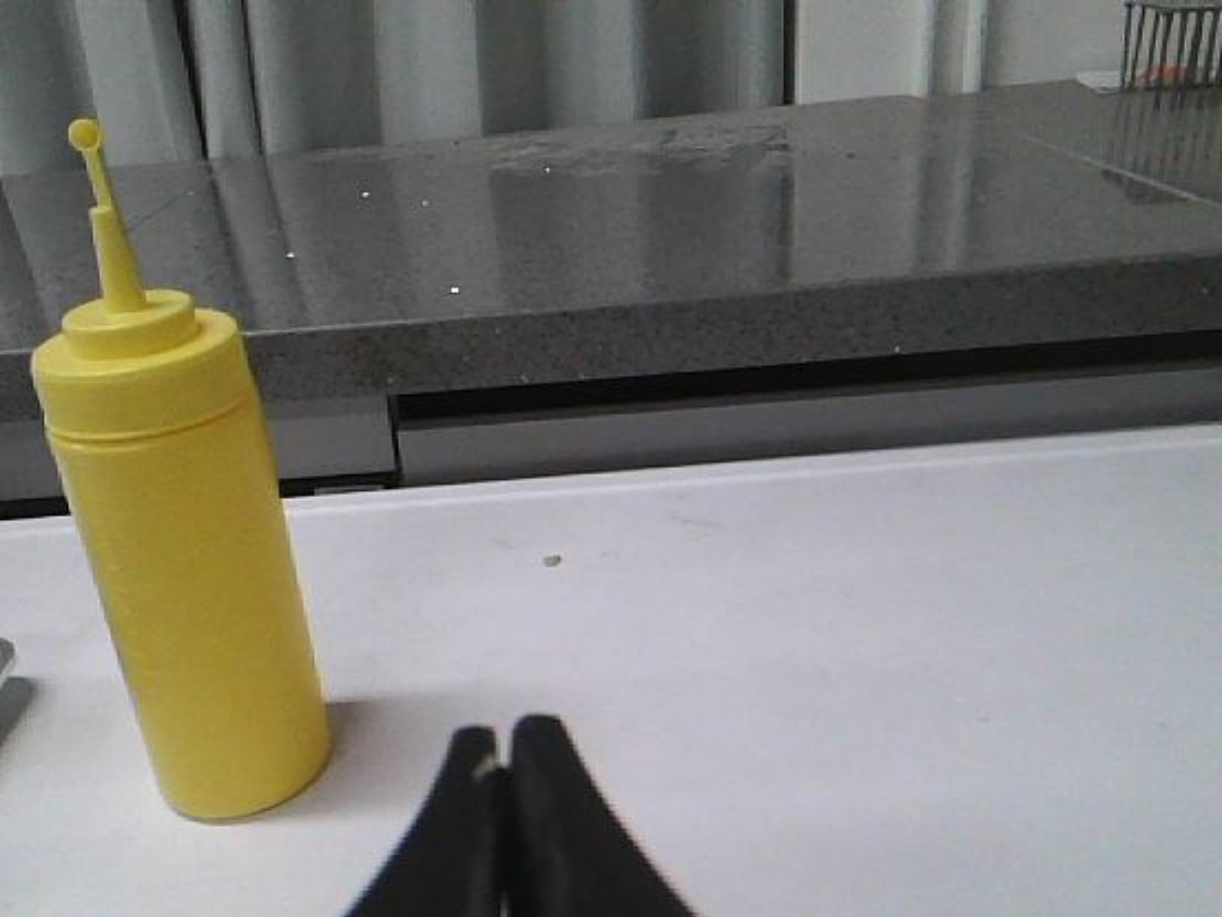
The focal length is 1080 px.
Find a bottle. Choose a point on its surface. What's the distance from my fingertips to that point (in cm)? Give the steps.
Where the fingertips would meet: pixel (528, 801), depth ~ 11.7 cm
Bottle: pixel (156, 430), depth ~ 30.6 cm
Forward = object depth - fingertip depth = 30.6 - 11.7 = 18.9 cm
Right of the fingertips ~ -10.4 cm
Down from the fingertips ~ -5.3 cm
Distance = sqrt(forward**2 + right**2 + down**2) = sqrt(18.9**2 + (-10.4)**2 + (-5.3)**2) = 22.2 cm
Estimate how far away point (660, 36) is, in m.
1.030
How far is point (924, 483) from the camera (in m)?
0.536
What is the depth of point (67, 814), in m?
0.379
